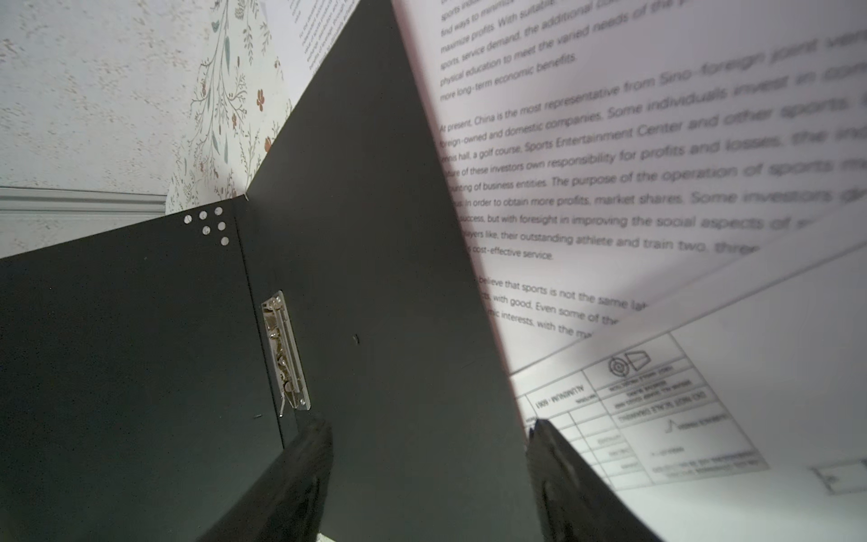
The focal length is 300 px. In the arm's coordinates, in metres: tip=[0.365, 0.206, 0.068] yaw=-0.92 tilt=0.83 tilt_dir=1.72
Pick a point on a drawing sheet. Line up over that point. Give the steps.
Drawing sheet: pixel (789, 319)
Spot straight below the gripper: (505, 380)
Gap right in the picture ≈ 0.077 m
Gap up in the picture ≈ 0.038 m
Picture right, in the arm's axes = (cos(yaw), sin(yaw)) = (cos(-0.92), sin(-0.92)) = (0.606, -0.796)
Picture up, in the arm's axes = (-sin(yaw), cos(yaw)) = (0.796, 0.606)
Move = gap right * picture right + gap up * picture up = 0.077 * (0.606, -0.796) + 0.038 * (0.796, 0.606) = (0.077, -0.038) m
New position = tip + move = (0.365, 0.206) + (0.077, -0.038) = (0.442, 0.168) m
Length of the move = sqrt(0.077^2 + (-0.038)^2) = 0.086 m
Lined up already (within 0.02 m)? 0.086 >= 0.02, so no
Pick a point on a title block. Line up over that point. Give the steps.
Title block: pixel (658, 403)
Spot straight below the gripper: (505, 380)
Gap right in the picture ≈ 0.052 m
Gap up in the picture ≈ 0.008 m, ignoring height (the point only appears below the landing spot because of the viewpoint)
Picture right, in the arm's axes = (cos(yaw), sin(yaw)) = (cos(-0.92), sin(-0.92)) = (0.606, -0.796)
Picture up, in the arm's axes = (-sin(yaw), cos(yaw)) = (0.796, 0.606)
Move = gap right * picture right + gap up * picture up = 0.052 * (0.606, -0.796) + 0.008 * (0.796, 0.606) = (0.038, -0.037) m
New position = tip + move = (0.365, 0.206) + (0.038, -0.037) = (0.403, 0.169) m
Length of the move = sqrt(0.038^2 + (-0.037)^2) = 0.053 m
Lined up already (within 0.02 m)? 0.053 >= 0.02, so no
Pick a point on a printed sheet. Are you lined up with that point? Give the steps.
Printed sheet: pixel (658, 154)
Spot straight below the gripper: (505, 380)
Gap right in the picture ≈ 0.047 m
Gap up in the picture ≈ 0.081 m
Picture right, in the arm's axes = (cos(yaw), sin(yaw)) = (cos(-0.92), sin(-0.92)) = (0.606, -0.796)
Picture up, in the arm's axes = (-sin(yaw), cos(yaw)) = (0.796, 0.606)
Move = gap right * picture right + gap up * picture up = 0.047 * (0.606, -0.796) + 0.081 * (0.796, 0.606) = (0.093, 0.012) m
New position = tip + move = (0.365, 0.206) + (0.093, 0.012) = (0.458, 0.218) m
Length of the move = sqrt(0.093^2 + 0.012^2) = 0.094 m
Lined up (within 0.02 m)? 0.094 >= 0.02, so no
